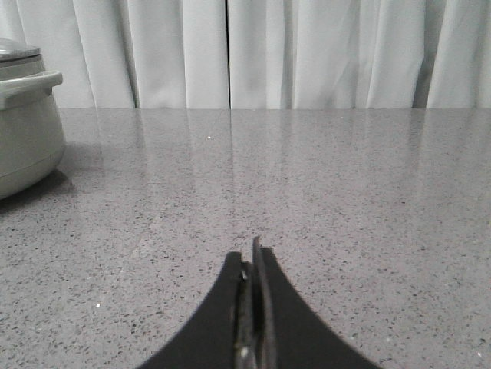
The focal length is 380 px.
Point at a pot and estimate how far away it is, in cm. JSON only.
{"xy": [31, 131], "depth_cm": 38.3}
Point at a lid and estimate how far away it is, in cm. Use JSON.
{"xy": [12, 50], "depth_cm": 36.9}
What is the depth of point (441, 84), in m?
0.71
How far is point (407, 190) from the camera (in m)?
0.40
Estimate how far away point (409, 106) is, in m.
0.73
